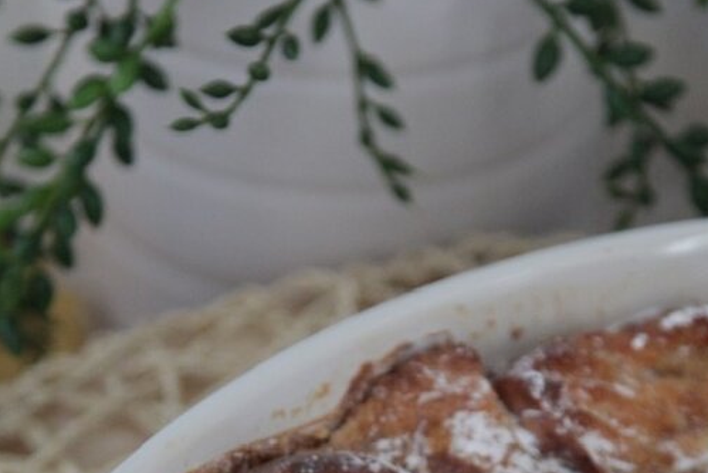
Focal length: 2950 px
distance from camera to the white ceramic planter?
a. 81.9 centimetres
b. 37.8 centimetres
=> a
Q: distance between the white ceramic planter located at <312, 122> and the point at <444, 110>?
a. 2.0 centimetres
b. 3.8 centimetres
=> b
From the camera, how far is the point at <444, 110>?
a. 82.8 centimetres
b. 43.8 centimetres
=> a
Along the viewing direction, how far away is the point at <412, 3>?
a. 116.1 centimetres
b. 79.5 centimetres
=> b
